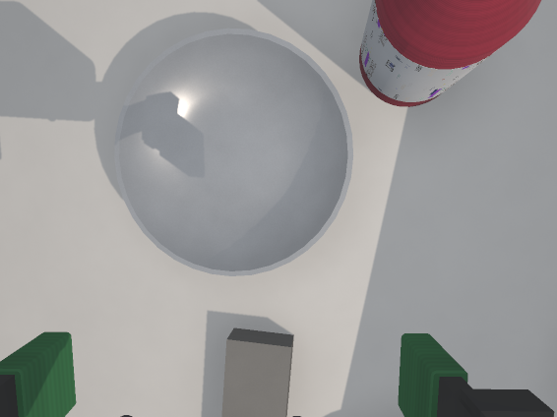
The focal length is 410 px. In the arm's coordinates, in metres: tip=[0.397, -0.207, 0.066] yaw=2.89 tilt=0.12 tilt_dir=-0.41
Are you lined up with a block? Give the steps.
Block: pixel (257, 378)
Going straight down, the gripper lands at: (281, 276)
Offset right in the image ≈ -0.013 m
Offset up in the image ≈ -0.062 m
Image right, in the arm's axes = (cos(yaw), sin(yaw)) = (cos(2.89), sin(2.89)) = (-0.969, 0.249)
Image up, in the arm's axes = (-sin(yaw), cos(yaw)) = (-0.249, -0.969)
Move = offset right * image right + offset up * image up = -0.013 * (-0.969, 0.249) + (-0.062) * (-0.249, -0.969) = (0.028, 0.057) m
Goal = tip + move = (0.397, -0.207) + (0.028, 0.057) = (0.425, -0.150) m
Distance to move = sqrt(0.028^2 + 0.057^2) = 0.064 m
Lined up (within 0.02 m)? 0.064 >= 0.02, so no
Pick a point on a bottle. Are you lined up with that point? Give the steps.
Bottle: pixel (433, 43)
Going straight down, the gripper lands at: (281, 276)
Offset right in the image ≈ 0.066 m
Offset up in the image ≈ 0.112 m
Image right, in the arm's axes = (cos(yaw), sin(yaw)) = (cos(2.89), sin(2.89)) = (-0.969, 0.249)
Image up, in the arm's axes = (-sin(yaw), cos(yaw)) = (-0.249, -0.969)
Move = offset right * image right + offset up * image up = 0.066 * (-0.969, 0.249) + 0.112 * (-0.249, -0.969) = (-0.092, -0.092) m
Goal = tip + move = (0.397, -0.207) + (-0.092, -0.092) = (0.305, -0.299) m
Distance to move = sqrt((-0.092)^2 + (-0.092)^2) = 0.130 m
Lined up (within 0.02 m)? 0.130 >= 0.02, so no
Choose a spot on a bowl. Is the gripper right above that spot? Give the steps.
Bowl: pixel (233, 151)
Going straight down, the gripper lands at: (281, 276)
Offset right in the image ≈ -0.030 m
Offset up in the image ≈ 0.081 m
Image right, in the arm's axes = (cos(yaw), sin(yaw)) = (cos(2.89), sin(2.89)) = (-0.969, 0.249)
Image up, in the arm's axes = (-sin(yaw), cos(yaw)) = (-0.249, -0.969)
Move = offset right * image right + offset up * image up = -0.030 * (-0.969, 0.249) + 0.081 * (-0.249, -0.969) = (0.009, -0.086) m
Goal = tip + move = (0.397, -0.207) + (0.009, -0.086) = (0.406, -0.293) m
Distance to move = sqrt(0.009^2 + (-0.086)^2) = 0.086 m
Lined up (within 0.02 m)? 0.086 >= 0.02, so no
